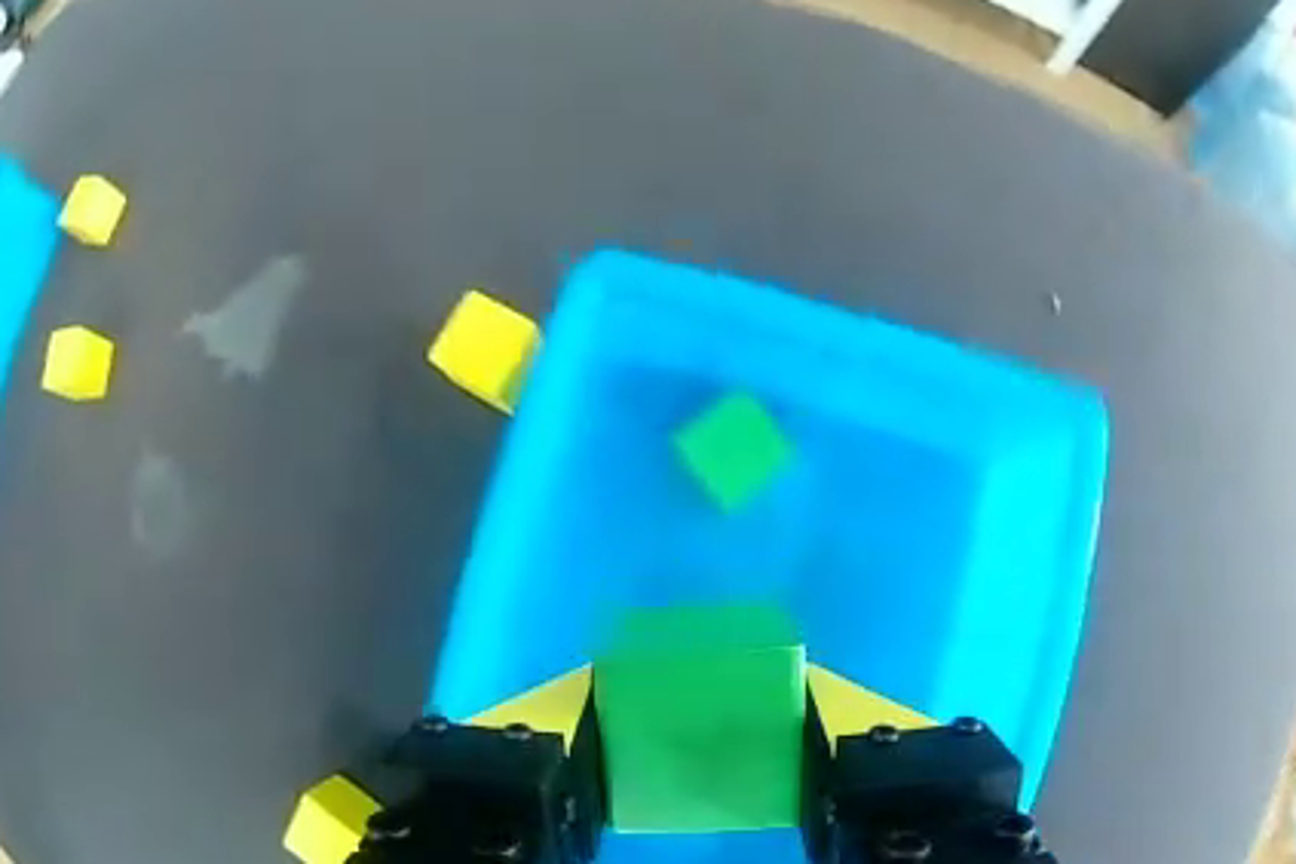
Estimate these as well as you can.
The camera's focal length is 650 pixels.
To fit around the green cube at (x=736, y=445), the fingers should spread 0.029 m.
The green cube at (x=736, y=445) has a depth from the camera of 0.204 m.
